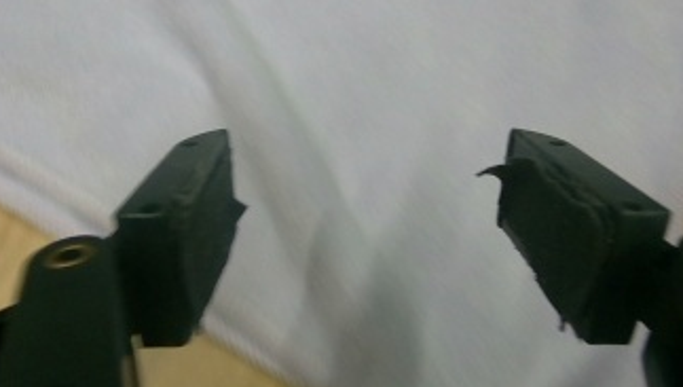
the cloth at column 396, row 32 z-depth - 7.7 in
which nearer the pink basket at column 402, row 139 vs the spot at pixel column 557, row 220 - not found
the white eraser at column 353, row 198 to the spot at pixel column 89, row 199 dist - not visible
